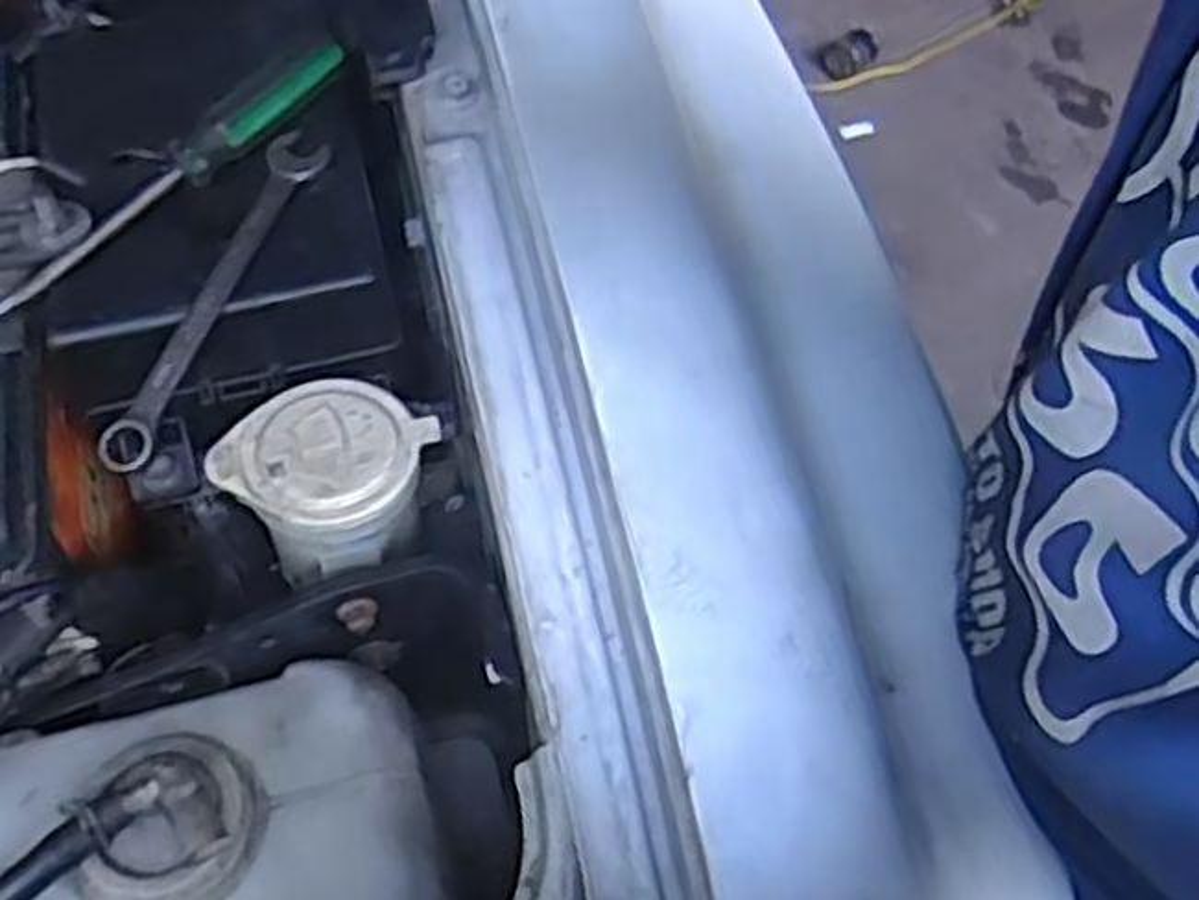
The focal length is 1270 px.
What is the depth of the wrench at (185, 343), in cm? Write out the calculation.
Opposite edges: (301, 150), (108, 471)
True size parallel to the image plane ≈ 13.7 cm
Size in pixels = sqrt((301 - 108)^2 + (471 - 150)^2) = 375 px
Distance = focal length * true size / size in pixels = 1270 * 13.7 / 375 = 46.4 cm
